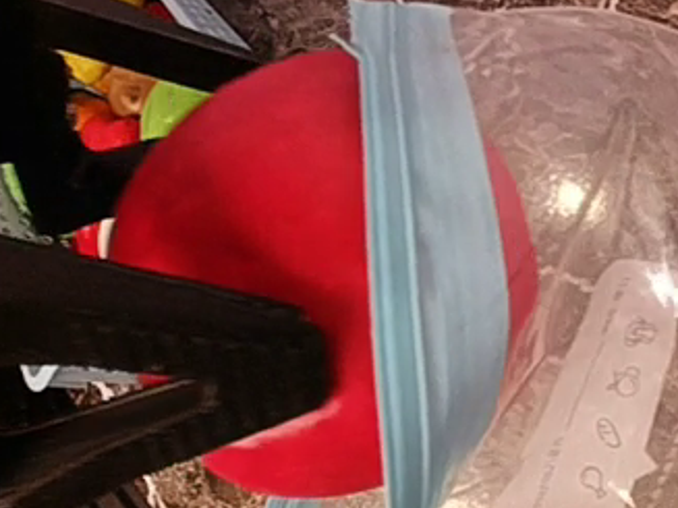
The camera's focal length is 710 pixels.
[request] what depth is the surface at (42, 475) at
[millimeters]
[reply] About 93 mm
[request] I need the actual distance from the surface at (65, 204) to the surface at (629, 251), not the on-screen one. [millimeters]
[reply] About 180 mm
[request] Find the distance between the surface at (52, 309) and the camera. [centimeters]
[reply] About 7.5 cm
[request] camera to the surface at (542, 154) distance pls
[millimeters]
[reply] About 258 mm
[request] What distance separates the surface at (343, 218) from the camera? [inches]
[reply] About 3.8 in
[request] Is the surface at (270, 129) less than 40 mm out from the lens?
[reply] No
